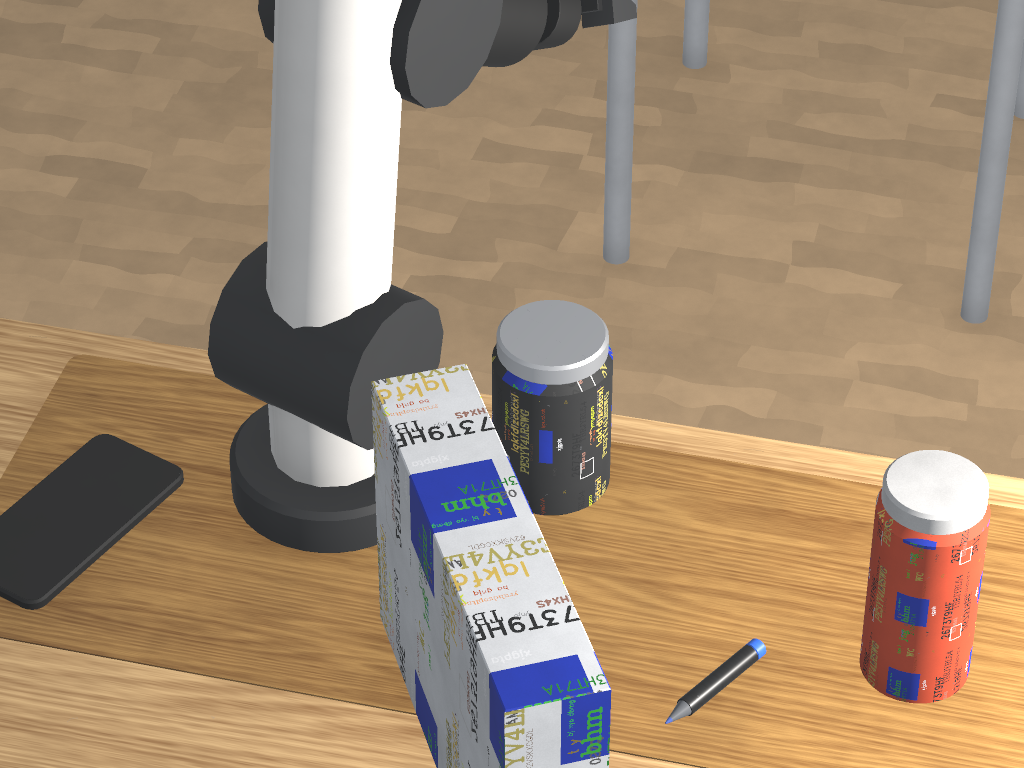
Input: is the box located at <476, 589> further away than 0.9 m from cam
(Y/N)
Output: Y
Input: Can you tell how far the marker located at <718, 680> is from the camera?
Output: Its depth is about 1.80 m.
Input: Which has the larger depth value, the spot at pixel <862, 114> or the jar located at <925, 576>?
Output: That's the spot at pixel <862, 114>.
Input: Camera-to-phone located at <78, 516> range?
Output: It's about 1.91 m away.
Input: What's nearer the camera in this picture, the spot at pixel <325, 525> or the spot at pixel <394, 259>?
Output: The spot at pixel <325, 525>, it seems.
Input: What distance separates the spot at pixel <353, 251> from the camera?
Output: 1.79 m, roughly.
